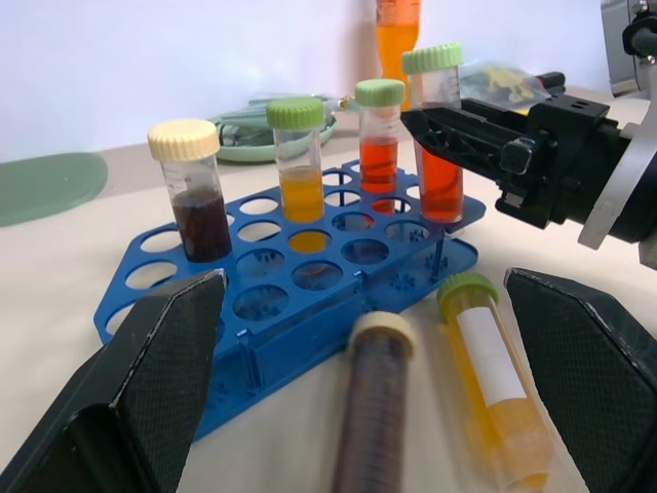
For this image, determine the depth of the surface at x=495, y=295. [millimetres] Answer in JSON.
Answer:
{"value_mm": 235}
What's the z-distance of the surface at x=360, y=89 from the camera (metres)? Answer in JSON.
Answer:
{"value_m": 0.280}
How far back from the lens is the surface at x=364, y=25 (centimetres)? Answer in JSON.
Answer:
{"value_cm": 67.3}
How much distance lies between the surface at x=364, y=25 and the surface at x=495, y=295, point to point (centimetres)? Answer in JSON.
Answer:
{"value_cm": 58.8}
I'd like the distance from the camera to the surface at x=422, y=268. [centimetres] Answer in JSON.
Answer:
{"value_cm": 27.9}
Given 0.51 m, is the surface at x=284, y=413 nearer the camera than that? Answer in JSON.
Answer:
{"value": true}
